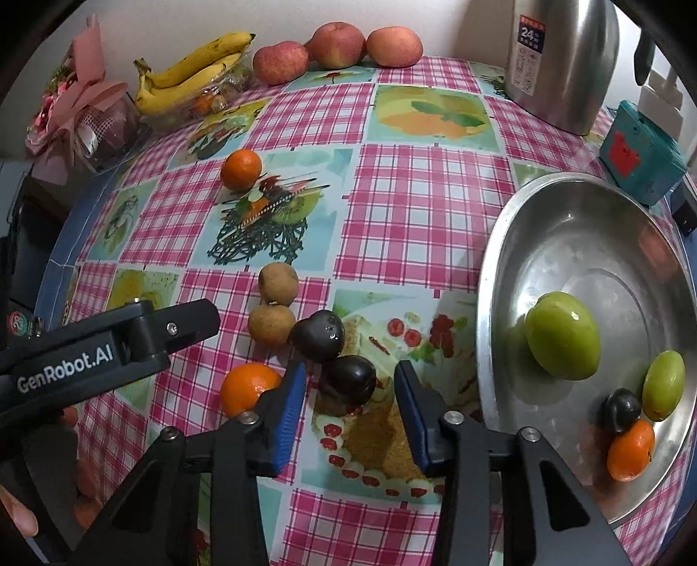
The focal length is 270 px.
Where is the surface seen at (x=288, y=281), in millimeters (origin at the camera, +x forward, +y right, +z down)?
(143, -32, -10)

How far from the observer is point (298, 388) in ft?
0.34

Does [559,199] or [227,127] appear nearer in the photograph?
[559,199]

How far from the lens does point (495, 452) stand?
62 mm

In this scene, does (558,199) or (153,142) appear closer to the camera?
(558,199)

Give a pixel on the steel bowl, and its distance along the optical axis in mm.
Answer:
(566,200), 127 mm

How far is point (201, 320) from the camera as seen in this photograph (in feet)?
0.36

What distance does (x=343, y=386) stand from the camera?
119 mm

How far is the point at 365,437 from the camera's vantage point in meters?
0.13

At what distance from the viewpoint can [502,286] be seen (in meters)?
0.12

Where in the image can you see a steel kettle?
(562,61)

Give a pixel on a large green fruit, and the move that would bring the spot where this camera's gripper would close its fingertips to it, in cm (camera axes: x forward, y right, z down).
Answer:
(562, 341), offset (-3.5, 10.0, -1.7)

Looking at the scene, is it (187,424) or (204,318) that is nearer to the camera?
(204,318)

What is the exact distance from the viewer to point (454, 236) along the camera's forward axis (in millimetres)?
155

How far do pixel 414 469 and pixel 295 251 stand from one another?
0.487 ft

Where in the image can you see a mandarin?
(245, 387)

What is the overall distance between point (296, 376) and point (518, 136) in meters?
0.27

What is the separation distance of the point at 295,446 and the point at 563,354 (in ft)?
0.48

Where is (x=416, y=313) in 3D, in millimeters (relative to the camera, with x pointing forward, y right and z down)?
(144, 38, 8)

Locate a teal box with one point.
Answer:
(640,152)

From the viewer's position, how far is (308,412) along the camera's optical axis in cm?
13.6

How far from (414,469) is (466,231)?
0.14 metres

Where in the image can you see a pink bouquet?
(73, 113)
